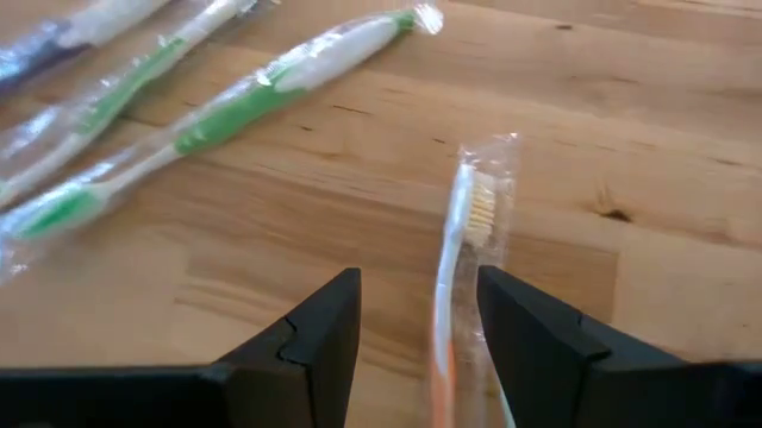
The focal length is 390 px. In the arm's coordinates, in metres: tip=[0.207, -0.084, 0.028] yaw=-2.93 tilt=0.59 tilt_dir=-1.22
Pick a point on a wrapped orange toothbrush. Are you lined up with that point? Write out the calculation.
Wrapped orange toothbrush: at (458, 279)
Going straight down, the gripper lands at: (425, 284)
Offset right in the picture ~ 0.012 m
Offset up in the picture ~ 0.002 m
Picture right, in the arm's axes = (cos(yaw), sin(yaw)) = (cos(-2.93), sin(-2.93)) = (-0.978, -0.210)
Picture up, in the arm's axes = (-sin(yaw), cos(yaw)) = (0.210, -0.978)
Move = offset right * picture right + offset up * picture up = 0.012 * (-0.978, -0.210) + 0.002 * (0.210, -0.978) = (-0.011, -0.004) m
Target = tip + move = (0.207, -0.084) + (-0.011, -0.004) = (0.196, -0.088) m
Length of the move = sqrt((-0.011)**2 + (-0.004)**2) = 0.012 m
Lined up (within 0.02 m)? 0.012 < 0.02, so yes
